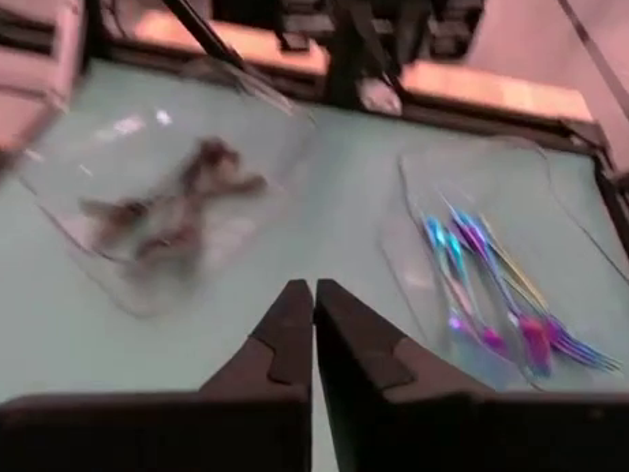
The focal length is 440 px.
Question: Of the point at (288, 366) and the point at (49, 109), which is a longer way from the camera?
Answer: The point at (49, 109)

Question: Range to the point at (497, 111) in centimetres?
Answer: Roughly 67 cm

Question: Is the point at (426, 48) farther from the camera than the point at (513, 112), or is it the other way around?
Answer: The point at (513, 112)

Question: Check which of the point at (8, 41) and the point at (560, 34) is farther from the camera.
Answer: The point at (560, 34)

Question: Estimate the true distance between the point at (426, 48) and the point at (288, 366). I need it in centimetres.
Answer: Roughly 40 cm

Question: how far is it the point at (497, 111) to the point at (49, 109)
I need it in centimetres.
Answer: Roughly 62 cm

